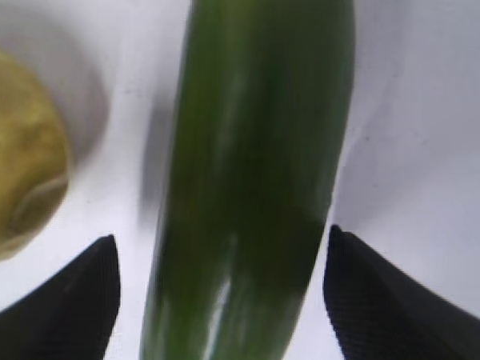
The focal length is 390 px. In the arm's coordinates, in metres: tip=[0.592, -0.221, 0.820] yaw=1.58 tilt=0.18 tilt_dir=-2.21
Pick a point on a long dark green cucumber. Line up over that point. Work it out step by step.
Long dark green cucumber: at (250, 176)
Spot straight below the gripper: (222, 259)
Error right in the picture ≈ 0.008 m
Error up in the picture ≈ 0.033 m
Picture right, in the arm's axes = (cos(yaw), sin(yaw)) = (cos(1.58), sin(1.58)) = (-0.009, 1.000)
Picture up, in the arm's axes = (-sin(yaw), cos(yaw)) = (-1.000, -0.009)
Move = error right · picture right + error up · picture up = 0.008 · (-0.009, 1.000) + 0.033 · (-1.000, -0.009) = (-0.033, 0.008) m
New position = tip + move = (0.592, -0.221) + (-0.033, 0.008) = (0.559, -0.213) m
Length of the move = √((-0.033)² + 0.008²) = 0.034 m
Lined up before moving (within 0.02 m)? 0.034 ≥ 0.02, so no
